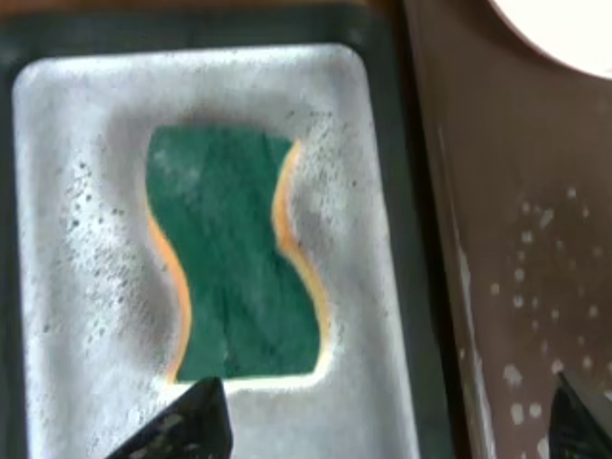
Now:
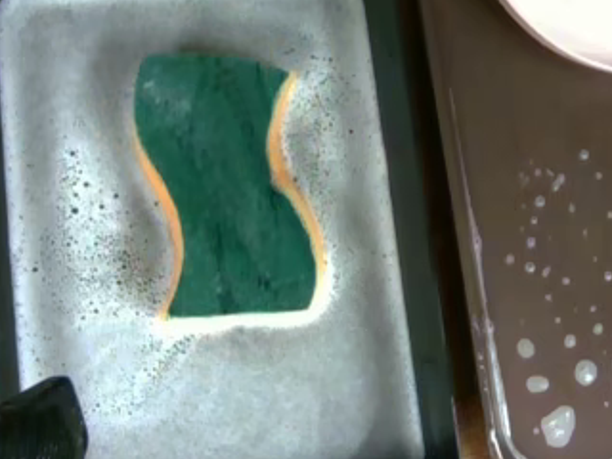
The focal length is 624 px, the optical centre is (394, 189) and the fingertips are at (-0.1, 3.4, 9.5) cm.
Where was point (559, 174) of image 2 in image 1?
[547, 211]
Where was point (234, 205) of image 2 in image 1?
[240, 271]
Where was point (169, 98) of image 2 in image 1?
[178, 168]
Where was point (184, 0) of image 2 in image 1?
[194, 70]
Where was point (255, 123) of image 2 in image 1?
[261, 191]
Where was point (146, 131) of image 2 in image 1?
[156, 199]
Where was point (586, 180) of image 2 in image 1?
[574, 217]
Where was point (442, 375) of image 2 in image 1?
[446, 438]
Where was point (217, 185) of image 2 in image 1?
[224, 251]
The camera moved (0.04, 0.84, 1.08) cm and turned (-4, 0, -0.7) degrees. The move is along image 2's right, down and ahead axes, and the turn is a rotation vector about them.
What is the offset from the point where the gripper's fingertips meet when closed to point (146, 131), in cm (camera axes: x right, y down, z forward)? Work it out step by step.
In image 1: (156, 199)
Lens distortion: small
Corrected for the turn = (156, 199) rotated by (4, 0, 0.7) degrees = (156, 152)
Disparity in y = 152 - 131 = 21 px
Pixels from centre = 152 - 189 = -37 px
Depth = (focal length * move down - pixels from centre * move ahead) / disparity = (624 * 0.84 - (-37) * 1.08) / 21 = (524.16 - (-39.96)) / 21 = 564.12 / 21 = 26.9 cm
Right of the camera = (x - centre x) * depth / focal length = (146 - 394) * 26.9 / 624 = -10.7 cm
Down from the camera = (y - centre y) * depth / focal length = (131 - 189) * 26.9 / 624 = -2.5 cm
Offset = (right, down, depth) - fingertips = (-10.7, -2.5, 26.9) - (-0.1, 3.4, 9.5) = (-10.6, -5.9, 17.4) cm
Would the fingertips close on that exact spot? no
